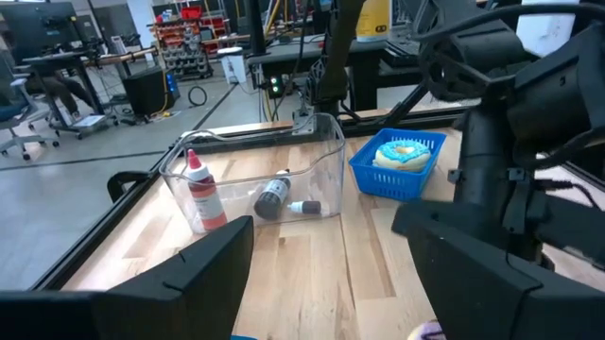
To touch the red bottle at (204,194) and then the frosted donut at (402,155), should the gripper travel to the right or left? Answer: right
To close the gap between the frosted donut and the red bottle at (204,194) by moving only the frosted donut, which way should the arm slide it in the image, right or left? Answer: left
